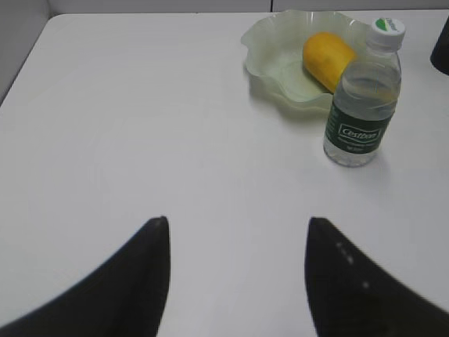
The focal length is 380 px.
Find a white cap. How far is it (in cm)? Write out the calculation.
Position in the image: (386, 34)
Edges: (382, 49), (389, 18)
Apparent span = √((389 - 382)² + (49 - 18)²) = 32 px
Real span ≈ 3.0 cm
Depth = focal length · real span / apparent span = 380 · 3.0 / 32 = 35.6 cm
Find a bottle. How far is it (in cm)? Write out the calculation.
Position in the image: (368, 88)
Edges: (338, 83), (396, 100)
Apparent span = √((396 - 338)² + (100 - 83)²) = 60 px
Real span ≈ 5.9 cm
Depth = focal length · real span / apparent span = 380 · 5.9 / 60 = 37.4 cm
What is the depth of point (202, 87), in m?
0.549
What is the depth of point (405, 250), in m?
0.381
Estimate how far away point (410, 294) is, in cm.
7.8
